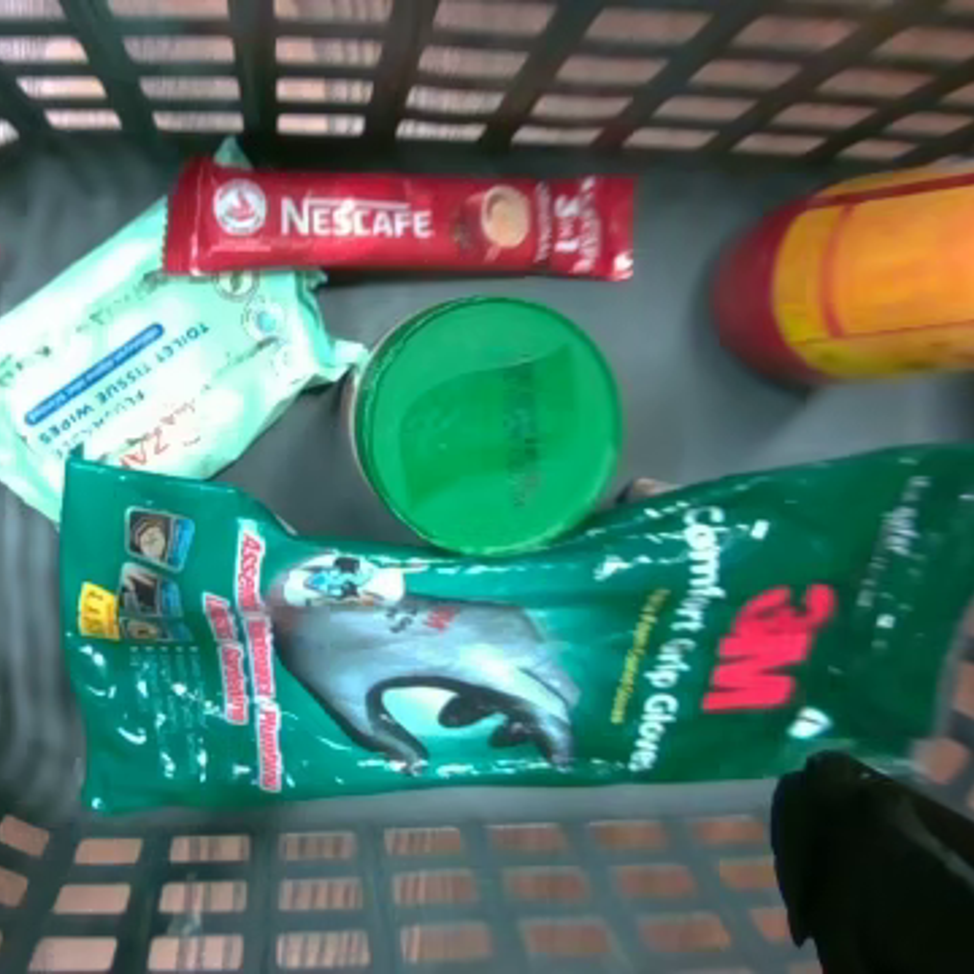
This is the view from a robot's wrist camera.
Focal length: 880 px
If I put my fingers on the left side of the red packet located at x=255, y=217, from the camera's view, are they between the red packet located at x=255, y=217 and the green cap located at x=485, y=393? No
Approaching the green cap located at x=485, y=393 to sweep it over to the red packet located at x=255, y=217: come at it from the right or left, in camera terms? Right
